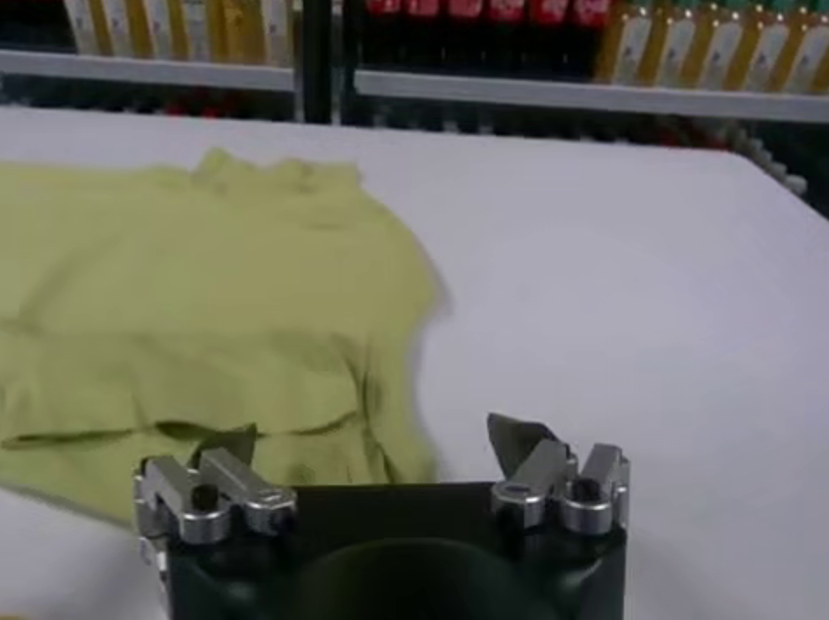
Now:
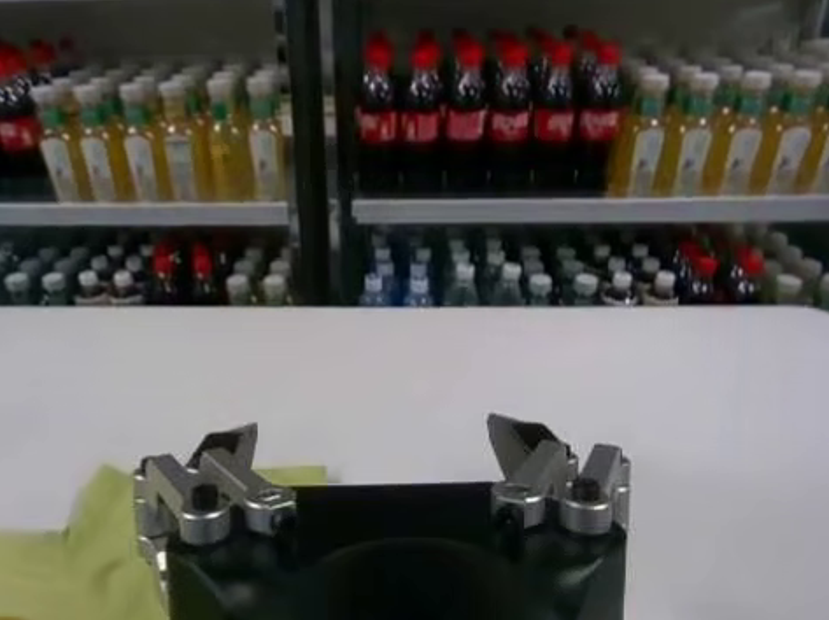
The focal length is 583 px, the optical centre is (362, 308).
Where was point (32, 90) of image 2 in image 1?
out of view
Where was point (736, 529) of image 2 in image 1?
[603, 265]
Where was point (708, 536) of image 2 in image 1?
[581, 267]
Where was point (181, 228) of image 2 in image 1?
[193, 88]
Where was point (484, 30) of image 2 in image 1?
out of view
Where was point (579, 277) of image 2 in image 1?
hidden
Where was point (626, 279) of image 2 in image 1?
hidden
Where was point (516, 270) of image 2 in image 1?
hidden
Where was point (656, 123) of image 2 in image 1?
[645, 12]
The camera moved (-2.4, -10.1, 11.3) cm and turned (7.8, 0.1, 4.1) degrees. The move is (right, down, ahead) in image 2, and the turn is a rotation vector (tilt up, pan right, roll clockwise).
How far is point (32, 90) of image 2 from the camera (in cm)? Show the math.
Match in image 1: out of view, so can't triangulate
Depth ≈ 95.5 cm
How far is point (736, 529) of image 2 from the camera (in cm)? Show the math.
Match in image 1: (603, 265)
Lens distortion: small
Corrected for the turn = (603, 265) rotated by (-7.8, -0.1, -4.1) degrees = (600, 327)
Shift in y = 327 - 529 = -202 px
Pixels from centre = 327 - 308 = 19 px
Depth = (focal length · move down - pixels from centre · move ahead) / shift = (583 · (-10.1) - 19 · 11.3) / (-202) = (-5888.3 - 214.7) / (-202) = -6103 / (-202) = 30.2 cm
